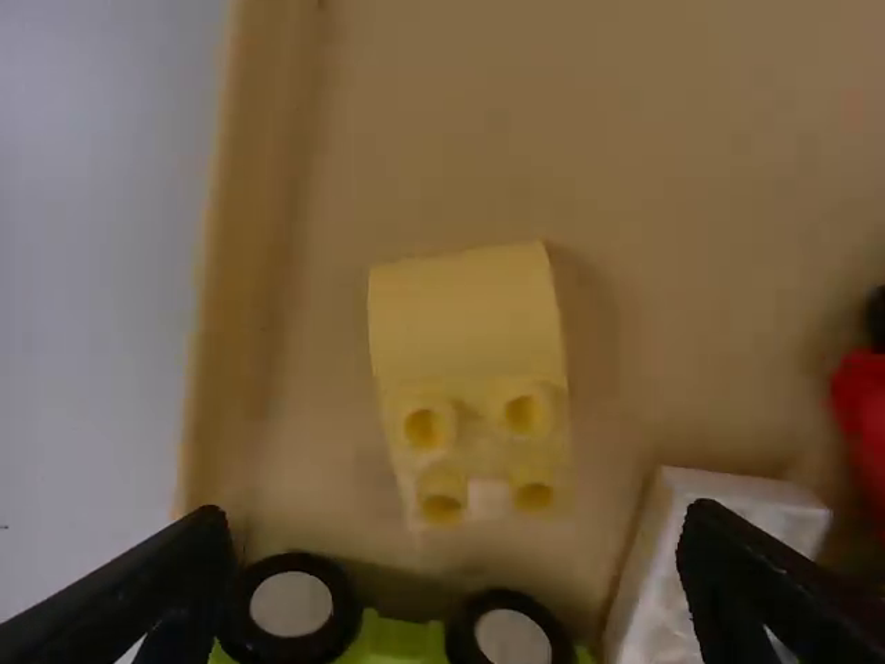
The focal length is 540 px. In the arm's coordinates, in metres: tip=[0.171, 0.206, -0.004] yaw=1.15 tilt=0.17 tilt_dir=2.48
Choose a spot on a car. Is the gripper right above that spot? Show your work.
Car: pixel (293, 609)
Going straight down, the gripper lands at: (455, 508)
Gap right in the image ≈ -0.034 m
Gap up in the image ≈ -0.029 m
Image right, in the arm's axes = (cos(yaw), sin(yaw)) = (cos(1.15), sin(1.15)) = (0.408, 0.913)
Image up, in the arm's axes = (-sin(yaw), cos(yaw)) = (-0.913, 0.408)
Move = gap right · image right + gap up · image up = -0.034 · (0.408, 0.913) + (-0.029) · (-0.913, 0.408) = (0.013, -0.043) m
New position = tip + move = (0.171, 0.206) + (0.013, -0.043) = (0.184, 0.163) m
Distance to move = √(0.013² + (-0.043)²) = 0.045 m
Lined up (within 0.02 m)? 0.045 ≥ 0.02, so no
